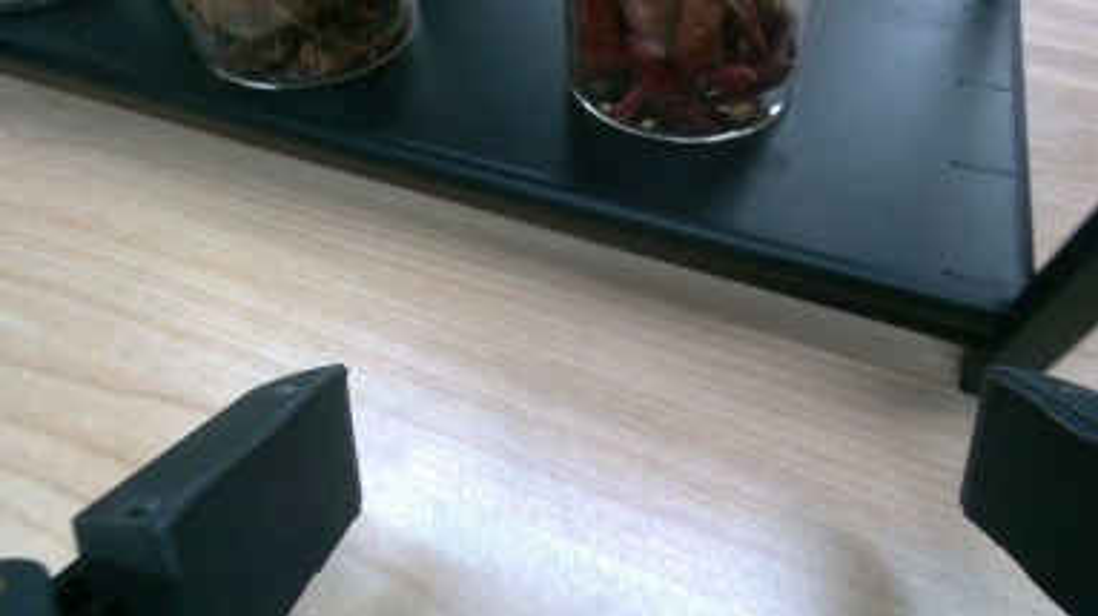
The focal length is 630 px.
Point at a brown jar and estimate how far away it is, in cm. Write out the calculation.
Position in the image: (296, 35)
Edge pixels: (196, 45), (402, 45)
Size in pixels = 402 - 196 = 206 px
True size ≈ 5.5 cm
Distance = focal length * true size / size in pixels = 630 * 5.5 / 206 = 16.8 cm
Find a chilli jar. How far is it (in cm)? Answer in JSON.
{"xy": [689, 67], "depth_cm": 14.5}
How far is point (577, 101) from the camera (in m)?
0.169
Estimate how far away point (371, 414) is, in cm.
12.5
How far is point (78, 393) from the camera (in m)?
0.125
